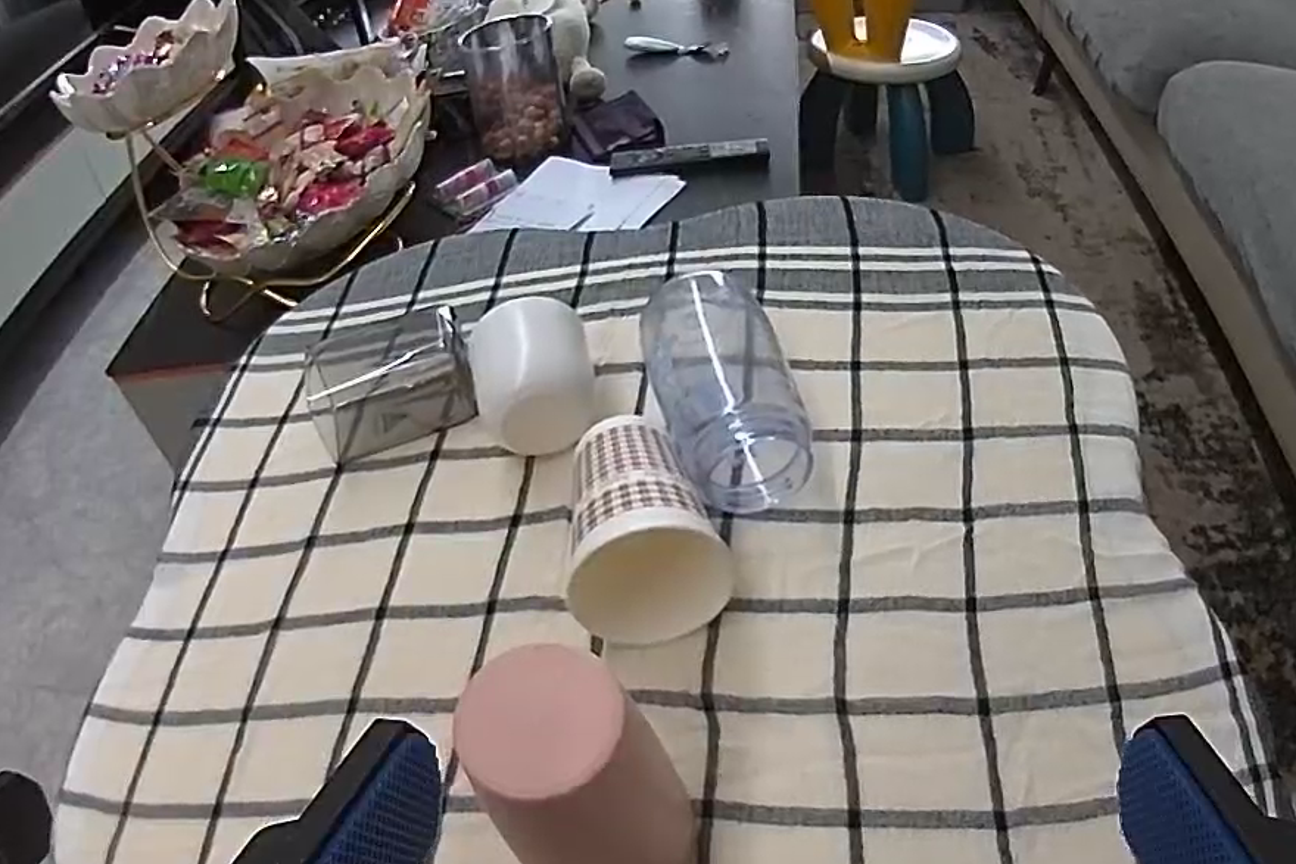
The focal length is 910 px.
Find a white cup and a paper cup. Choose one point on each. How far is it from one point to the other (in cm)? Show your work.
White cup: at (532, 374), depth ≈ 45.4 cm
Paper cup: at (647, 554), depth ≈ 37.7 cm
Offset across the image ≈ 11.1 cm
Depth offset = 45.4 − 37.7 = 7.7 cm
Straight-line distance = √(offset across the image² + depth offset²) = √(11.1² + 7.7²) = 13.5 cm
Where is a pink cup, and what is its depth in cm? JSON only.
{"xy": [573, 779], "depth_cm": 25.7}
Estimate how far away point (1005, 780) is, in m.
0.36
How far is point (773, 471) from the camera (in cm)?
43.8
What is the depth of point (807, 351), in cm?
53.4
